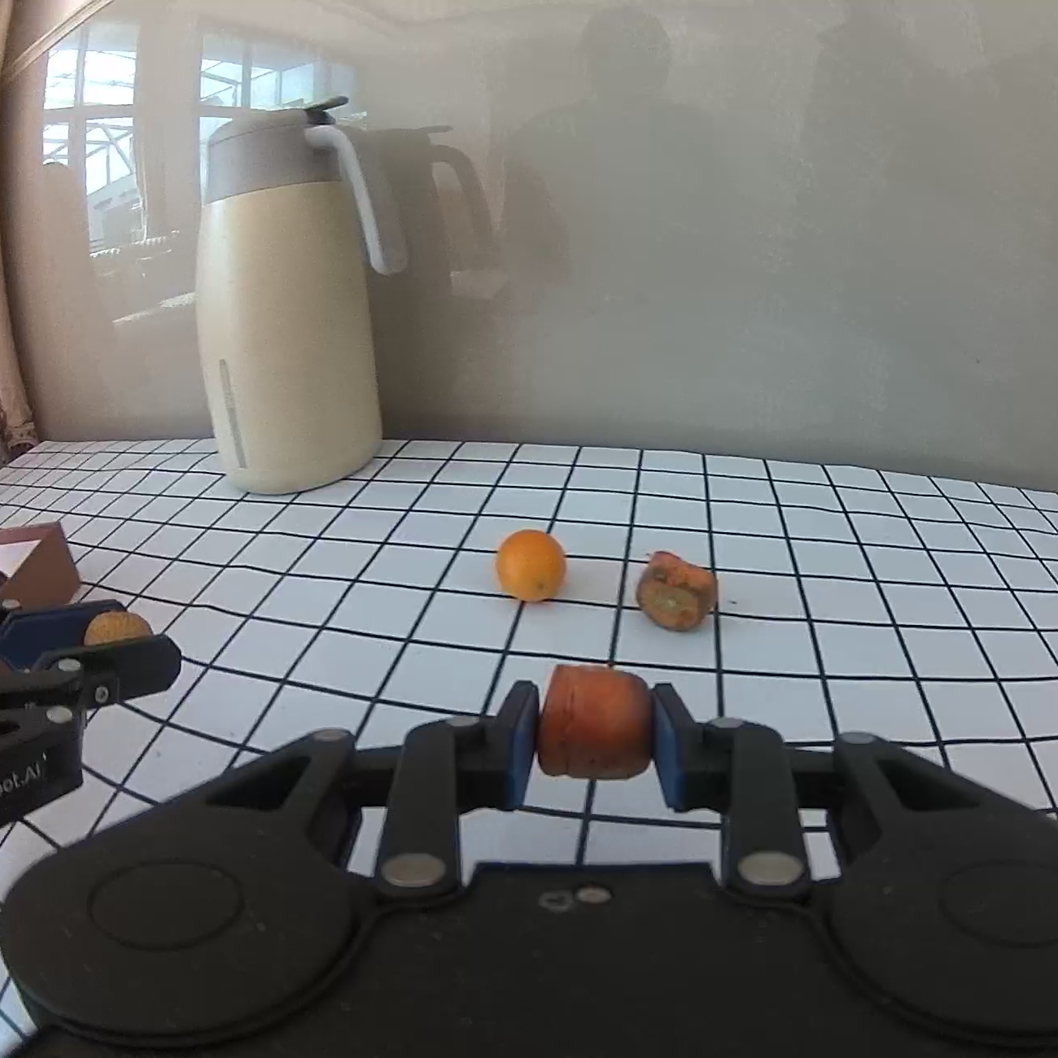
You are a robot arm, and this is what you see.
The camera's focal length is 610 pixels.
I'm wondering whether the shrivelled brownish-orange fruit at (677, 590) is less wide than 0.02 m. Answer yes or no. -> No
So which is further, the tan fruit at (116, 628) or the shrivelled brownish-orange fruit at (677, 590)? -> shrivelled brownish-orange fruit
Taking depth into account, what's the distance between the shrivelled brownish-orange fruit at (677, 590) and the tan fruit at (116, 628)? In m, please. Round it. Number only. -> 0.22
